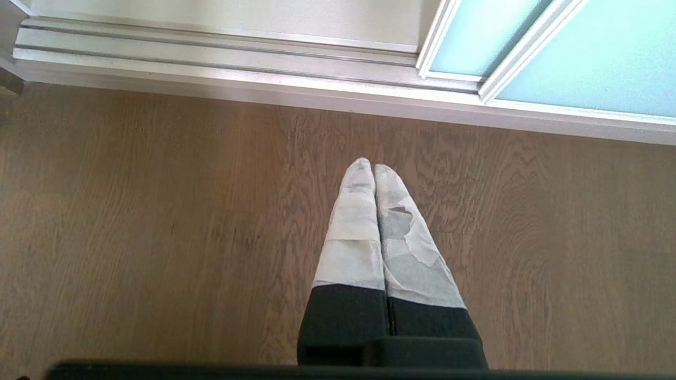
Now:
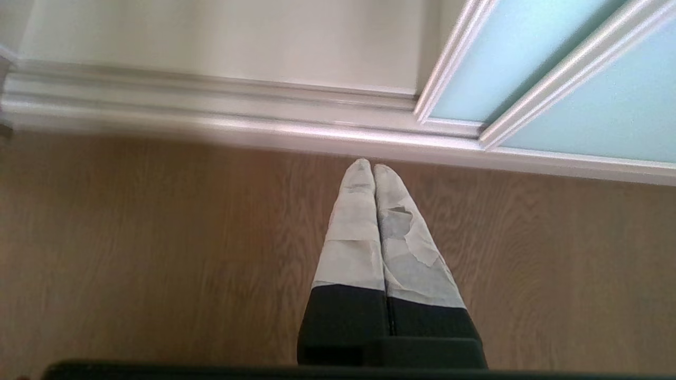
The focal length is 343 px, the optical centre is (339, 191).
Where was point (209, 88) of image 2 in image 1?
[217, 43]
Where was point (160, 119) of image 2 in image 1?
[169, 72]
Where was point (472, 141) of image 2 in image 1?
[471, 94]
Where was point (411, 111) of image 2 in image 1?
[412, 66]
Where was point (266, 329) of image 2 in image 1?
[271, 275]
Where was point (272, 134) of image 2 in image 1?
[277, 88]
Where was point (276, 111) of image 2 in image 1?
[281, 64]
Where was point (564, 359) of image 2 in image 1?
[559, 306]
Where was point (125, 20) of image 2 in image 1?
out of view
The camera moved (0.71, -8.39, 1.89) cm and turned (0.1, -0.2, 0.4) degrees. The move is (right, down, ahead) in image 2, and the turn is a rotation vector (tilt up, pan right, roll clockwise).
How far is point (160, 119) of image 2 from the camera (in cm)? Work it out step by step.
Same point in image 1: (169, 72)
Lens distortion: small
Without the rotation = (169, 72) rotated by (-0.1, 0.2, -0.4) degrees = (170, 74)
Disparity in y = 74 - 119 = -45 px
Pixels from centre = 74 - 191 = -117 px
Depth = (focal length × move down - pixels from centre × move ahead) / disparity = (343 × (-8.39) - (-117) × 1.89) / (-45) = (-2877.77 - (-221.13)) / (-45) = -2656.64 / (-45) = 59.0 cm
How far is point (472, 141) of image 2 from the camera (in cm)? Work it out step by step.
Same point in image 1: (471, 94)
Lens distortion: small
Without the rotation = (471, 94) rotated by (-0.1, 0.2, -0.4) degrees = (472, 94)
Disparity in y = 94 - 141 = -47 px
Pixels from centre = 94 - 191 = -97 px
Depth = (focal length × move down - pixels from centre × move ahead) / disparity = (343 × (-8.39) - (-97) × 1.89) / (-47) = (-2877.77 - (-183.33)) / (-47) = -2694.44 / (-47) = 57.3 cm
